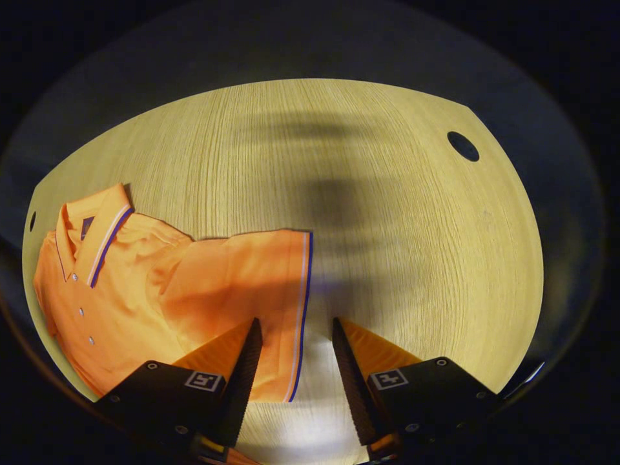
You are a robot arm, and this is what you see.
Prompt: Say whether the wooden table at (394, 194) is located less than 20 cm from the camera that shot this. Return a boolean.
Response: true

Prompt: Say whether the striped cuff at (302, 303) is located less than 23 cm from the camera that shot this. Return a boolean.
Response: true

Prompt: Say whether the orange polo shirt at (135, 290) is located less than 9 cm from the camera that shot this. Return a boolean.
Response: false

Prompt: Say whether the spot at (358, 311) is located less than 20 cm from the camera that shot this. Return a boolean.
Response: true

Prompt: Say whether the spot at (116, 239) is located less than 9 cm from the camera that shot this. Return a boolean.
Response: false

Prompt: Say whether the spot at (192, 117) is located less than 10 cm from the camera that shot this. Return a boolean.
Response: false

